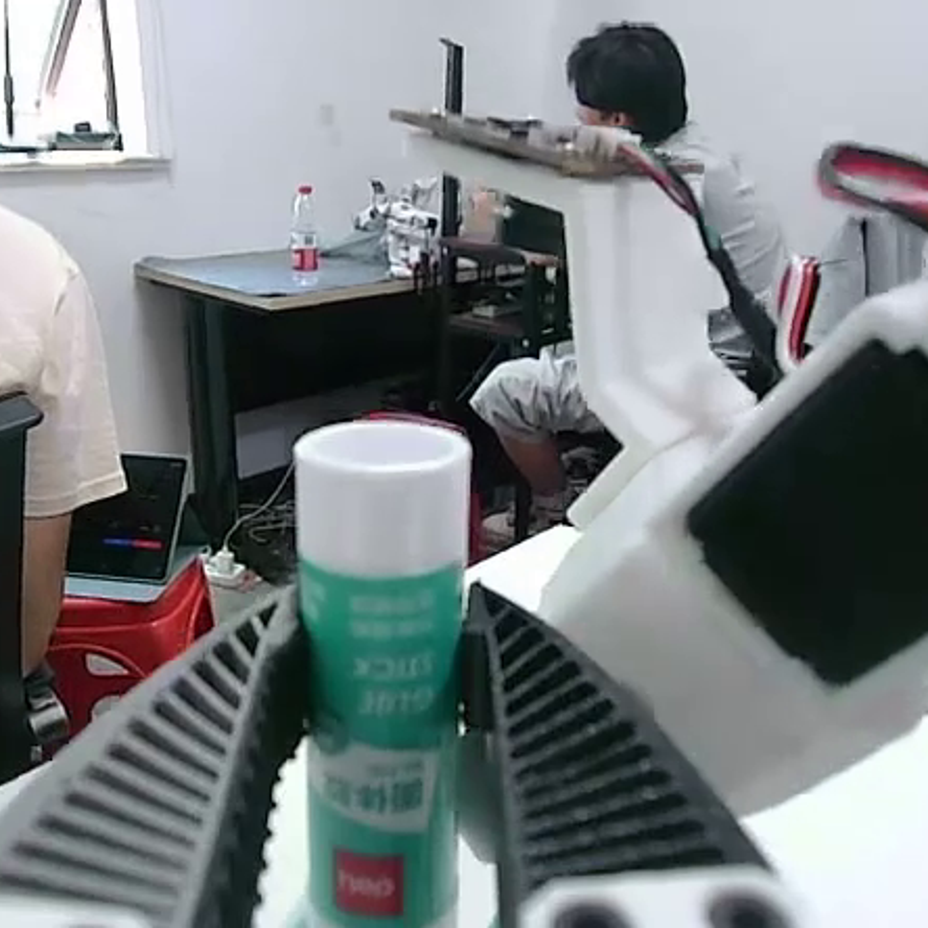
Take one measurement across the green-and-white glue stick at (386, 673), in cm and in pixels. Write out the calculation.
Actual span: about 1.7 cm
Opposite edges: (310, 673), (456, 674)
Span in pixels = sqrt((456 - 310)^2 + (674 - 673)^2) = 146 px
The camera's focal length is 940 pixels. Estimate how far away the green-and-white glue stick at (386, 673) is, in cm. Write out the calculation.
Distance from the camera = focal length * actual span / span in pixels = 940 * 1.7 / 146 = 10.9 cm
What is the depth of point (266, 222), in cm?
245.4
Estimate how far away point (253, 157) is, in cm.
239.2
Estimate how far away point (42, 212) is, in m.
2.13
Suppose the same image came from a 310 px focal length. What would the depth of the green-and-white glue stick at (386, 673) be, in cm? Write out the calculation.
Distance from the camera = focal length * actual span / span in pixels = 310 * 1.7 / 146 = 3.6 cm
